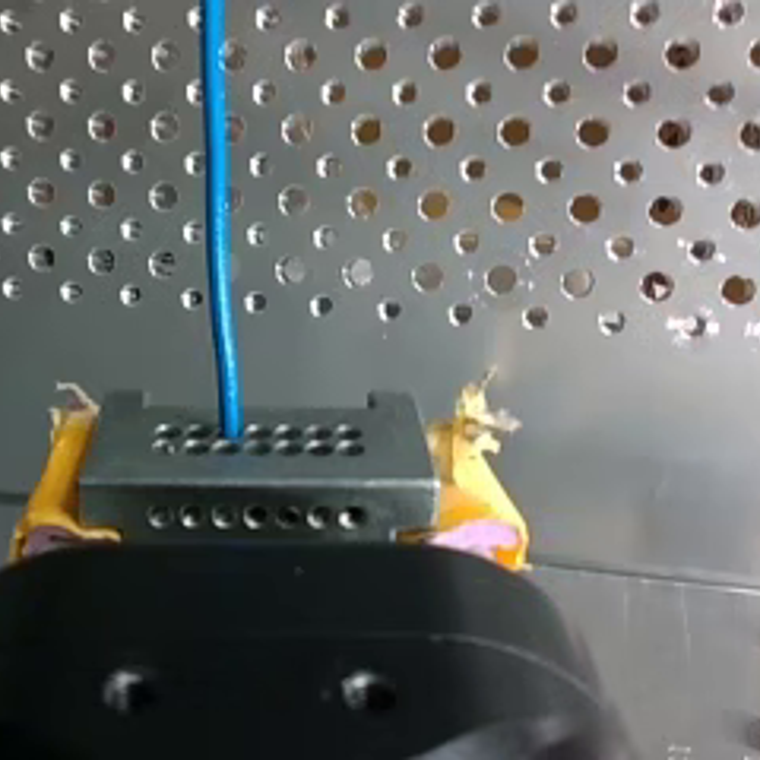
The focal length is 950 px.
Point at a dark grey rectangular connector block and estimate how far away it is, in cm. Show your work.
Position in the image: (324, 473)
Endpoints: (83, 467), (432, 467)
Apparent span = 432 - 83 = 349 px
Real span ≈ 4.1 cm
Depth = focal length × real span / apparent span = 950 × 4.1 / 349 = 11.2 cm
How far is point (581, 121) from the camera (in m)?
0.257
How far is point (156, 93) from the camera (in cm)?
28.5
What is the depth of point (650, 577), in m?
0.269
